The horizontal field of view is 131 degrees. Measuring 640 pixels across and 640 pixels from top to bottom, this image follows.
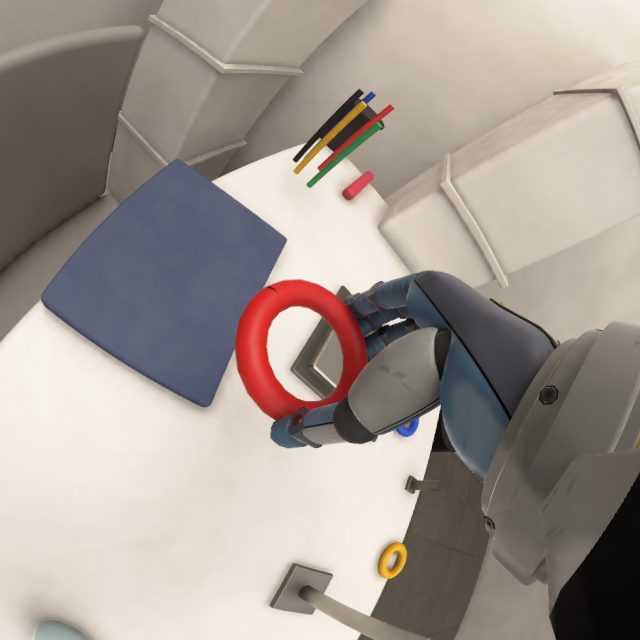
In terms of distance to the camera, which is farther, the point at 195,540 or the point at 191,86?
the point at 191,86

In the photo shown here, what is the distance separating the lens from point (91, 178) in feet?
1.214

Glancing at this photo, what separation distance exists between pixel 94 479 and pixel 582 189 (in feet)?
2.677

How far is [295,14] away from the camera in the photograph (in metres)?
0.375

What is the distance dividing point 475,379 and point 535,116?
739mm

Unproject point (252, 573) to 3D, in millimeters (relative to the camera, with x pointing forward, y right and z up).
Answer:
(212, -75, -280)

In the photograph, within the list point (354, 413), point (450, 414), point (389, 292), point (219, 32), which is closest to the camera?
point (450, 414)

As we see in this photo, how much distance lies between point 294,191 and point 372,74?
654 mm

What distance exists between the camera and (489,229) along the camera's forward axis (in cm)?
47.9

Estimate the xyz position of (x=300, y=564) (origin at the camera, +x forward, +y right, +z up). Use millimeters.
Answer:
(249, -24, -299)

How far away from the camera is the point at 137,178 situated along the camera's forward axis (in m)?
0.783

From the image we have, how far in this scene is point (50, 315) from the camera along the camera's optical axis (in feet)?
0.575

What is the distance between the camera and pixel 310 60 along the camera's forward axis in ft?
2.234

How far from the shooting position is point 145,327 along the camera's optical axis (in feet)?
0.730

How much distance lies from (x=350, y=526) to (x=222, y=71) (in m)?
0.907

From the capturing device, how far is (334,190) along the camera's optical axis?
21.29 inches

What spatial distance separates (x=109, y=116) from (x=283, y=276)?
0.423 metres

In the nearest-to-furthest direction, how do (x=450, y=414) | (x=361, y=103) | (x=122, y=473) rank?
(x=450, y=414)
(x=122, y=473)
(x=361, y=103)

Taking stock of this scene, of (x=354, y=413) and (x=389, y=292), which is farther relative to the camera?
(x=389, y=292)

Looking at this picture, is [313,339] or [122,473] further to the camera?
[313,339]

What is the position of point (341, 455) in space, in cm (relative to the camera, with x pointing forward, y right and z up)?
(34.5, 2.9, -18.3)

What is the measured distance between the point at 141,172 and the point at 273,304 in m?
1.013

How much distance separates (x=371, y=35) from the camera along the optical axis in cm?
55.1
